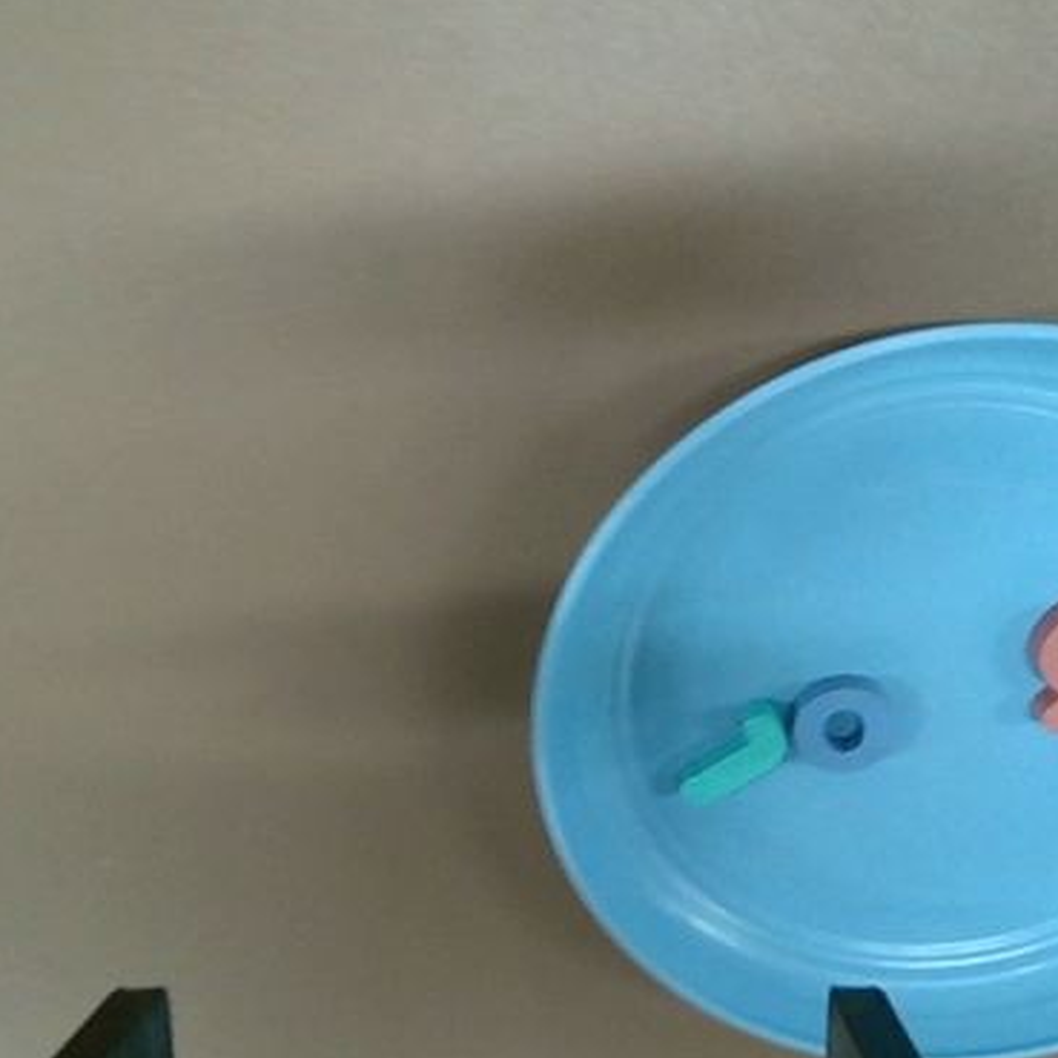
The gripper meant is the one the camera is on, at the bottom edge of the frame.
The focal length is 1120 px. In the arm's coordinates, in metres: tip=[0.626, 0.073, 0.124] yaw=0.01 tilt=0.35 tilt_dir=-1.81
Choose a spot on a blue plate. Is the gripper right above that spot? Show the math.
Blue plate: pixel (873, 520)
Spot straight below the gripper: (569, 664)
Error right in the picture ≈ 0.070 m
Error up in the picture ≈ 0.031 m
Picture right, in the arm's axes = (cos(yaw), sin(yaw)) = (cos(0.01), sin(0.01)) = (1.000, 0.010)
Picture up, in the arm's axes = (-sin(yaw), cos(yaw)) = (-0.010, 1.000)
Move = error right · picture right + error up · picture up = 0.070 · (1.000, 0.010) + 0.031 · (-0.010, 1.000) = (0.070, 0.032) m
New position = tip + move = (0.626, 0.073) + (0.070, 0.032) = (0.696, 0.105) m
Length of the move = √(0.070² + 0.032²) = 0.077 m
Lined up (within 0.02 m)? 0.077 ≥ 0.02, so no
